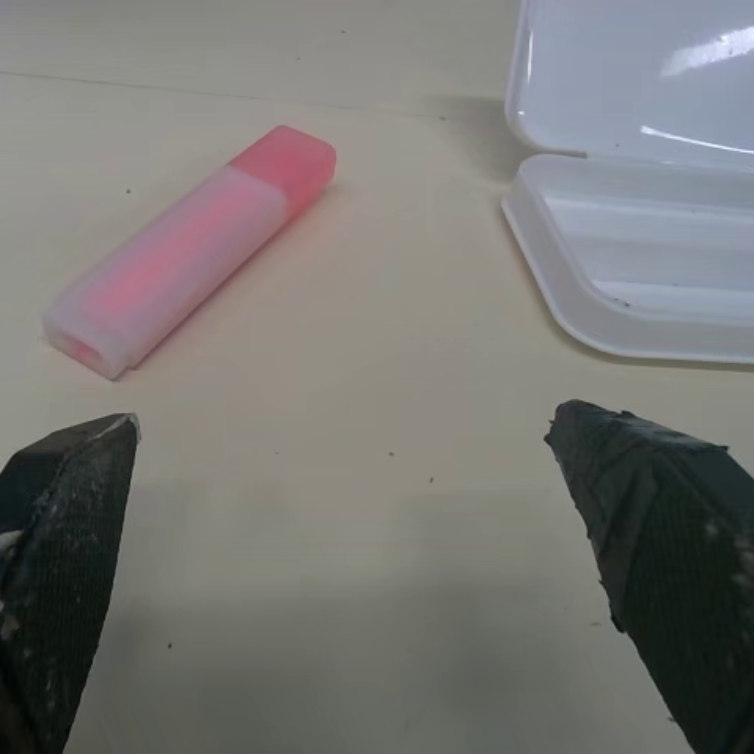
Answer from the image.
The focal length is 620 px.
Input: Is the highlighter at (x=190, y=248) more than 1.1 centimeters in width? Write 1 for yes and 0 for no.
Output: 1
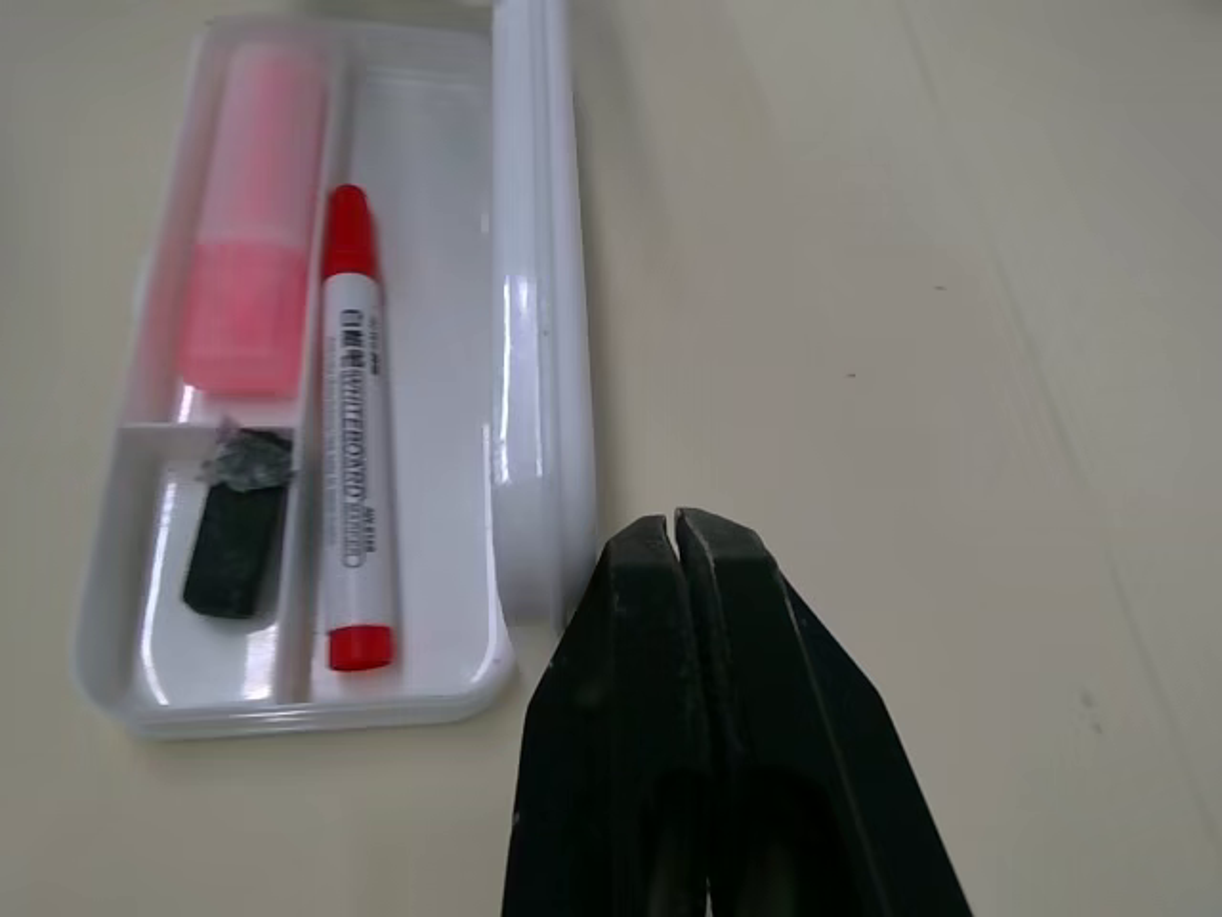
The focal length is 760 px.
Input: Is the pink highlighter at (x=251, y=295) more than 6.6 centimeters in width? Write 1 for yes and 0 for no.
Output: 0
